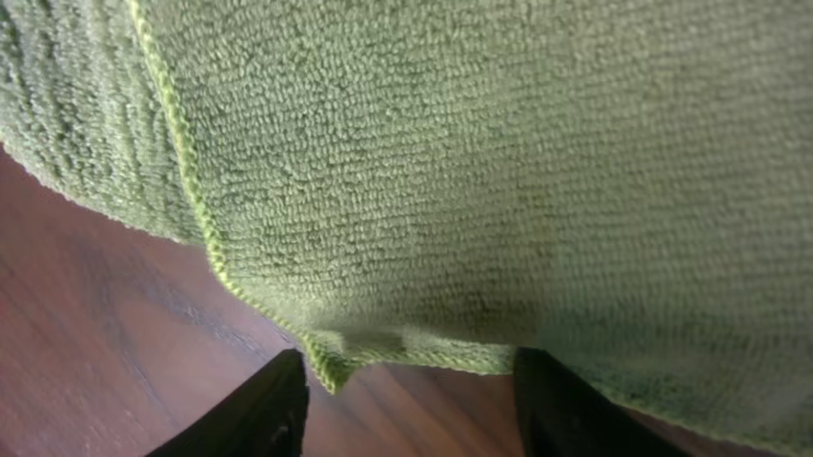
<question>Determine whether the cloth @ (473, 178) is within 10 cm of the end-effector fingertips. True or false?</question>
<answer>true</answer>
